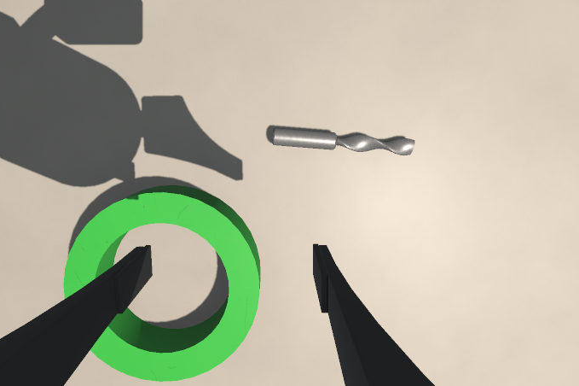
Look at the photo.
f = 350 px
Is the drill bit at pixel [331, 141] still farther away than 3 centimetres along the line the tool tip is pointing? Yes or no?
yes

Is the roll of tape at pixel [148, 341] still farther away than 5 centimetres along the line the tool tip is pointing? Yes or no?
yes

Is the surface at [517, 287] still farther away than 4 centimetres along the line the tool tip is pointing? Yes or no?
yes

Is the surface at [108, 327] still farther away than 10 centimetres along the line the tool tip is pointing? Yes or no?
no

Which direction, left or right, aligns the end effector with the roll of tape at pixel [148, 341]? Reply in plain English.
Aligning the TCP with the roll of tape at pixel [148, 341] requires a shift to the left.

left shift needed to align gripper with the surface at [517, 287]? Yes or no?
no

